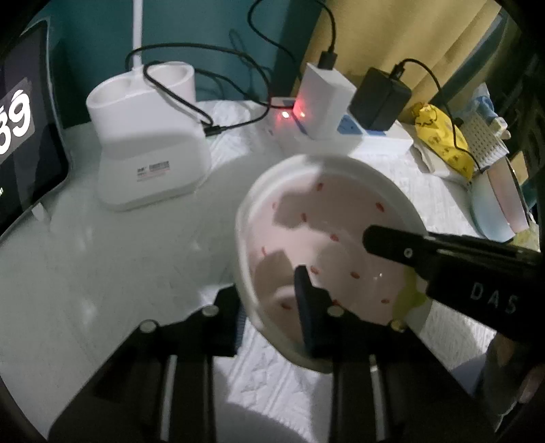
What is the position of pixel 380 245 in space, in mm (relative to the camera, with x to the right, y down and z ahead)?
(67, 16, 116)

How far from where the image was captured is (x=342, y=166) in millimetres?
128

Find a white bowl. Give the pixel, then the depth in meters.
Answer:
(341, 211), 0.146 meters

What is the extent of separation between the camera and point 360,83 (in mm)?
198

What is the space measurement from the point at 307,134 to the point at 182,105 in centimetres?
10.9

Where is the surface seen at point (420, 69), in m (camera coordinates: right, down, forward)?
(0.193, -0.196, 0.164)

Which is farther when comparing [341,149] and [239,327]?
[341,149]

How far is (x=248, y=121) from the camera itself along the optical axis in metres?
0.193

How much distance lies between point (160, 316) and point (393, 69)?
28.3 cm

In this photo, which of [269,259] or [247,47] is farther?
[247,47]

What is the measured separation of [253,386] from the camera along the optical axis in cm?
10.2

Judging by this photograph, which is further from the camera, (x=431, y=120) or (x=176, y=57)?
(x=431, y=120)

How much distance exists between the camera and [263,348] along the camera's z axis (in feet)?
0.380

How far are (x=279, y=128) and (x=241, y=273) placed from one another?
0.154 m

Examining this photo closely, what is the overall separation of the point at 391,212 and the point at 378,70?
153mm

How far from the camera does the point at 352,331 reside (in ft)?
0.208

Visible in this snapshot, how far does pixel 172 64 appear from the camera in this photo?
0.392 ft

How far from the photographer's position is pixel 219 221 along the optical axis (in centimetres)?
14.9
